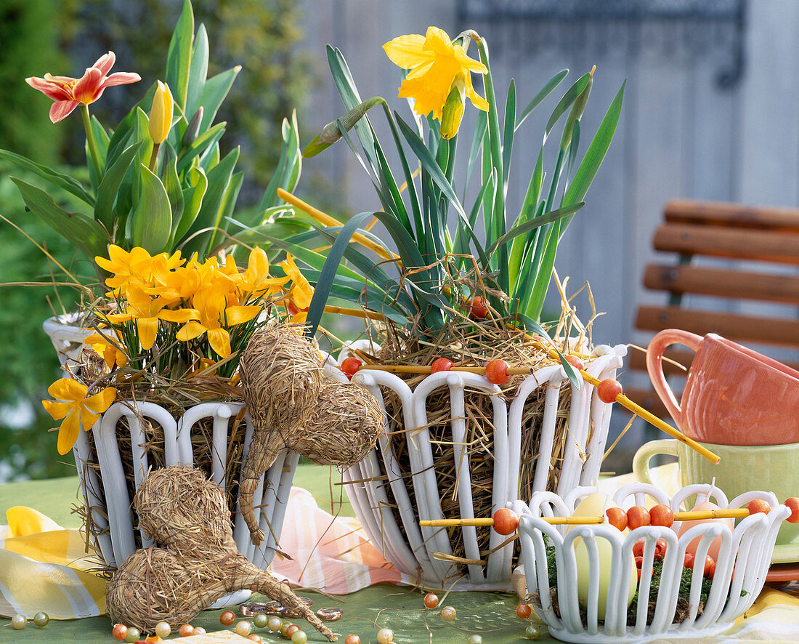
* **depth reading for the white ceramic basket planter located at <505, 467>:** 765 mm
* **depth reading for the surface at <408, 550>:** 810 mm
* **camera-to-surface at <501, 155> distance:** 840 mm
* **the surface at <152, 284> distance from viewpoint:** 721 mm
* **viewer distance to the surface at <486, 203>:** 823 mm
